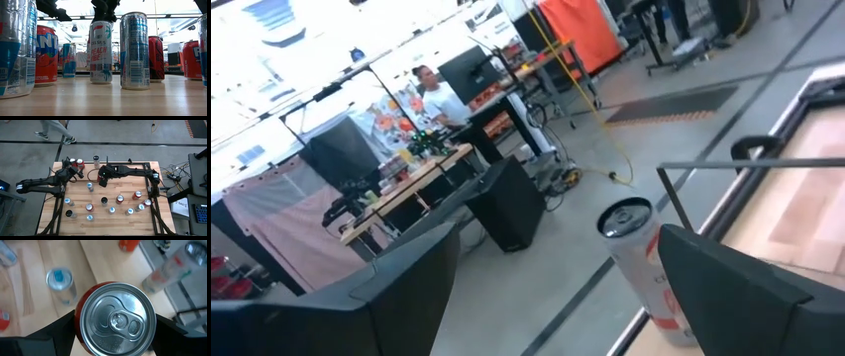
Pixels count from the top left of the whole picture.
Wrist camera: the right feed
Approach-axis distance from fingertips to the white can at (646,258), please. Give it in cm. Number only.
14.1
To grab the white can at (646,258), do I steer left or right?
right
